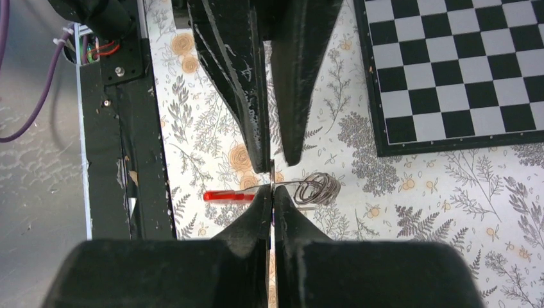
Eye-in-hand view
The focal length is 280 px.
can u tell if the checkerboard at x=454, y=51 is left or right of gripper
Right
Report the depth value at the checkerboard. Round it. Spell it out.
Thirty-seven centimetres
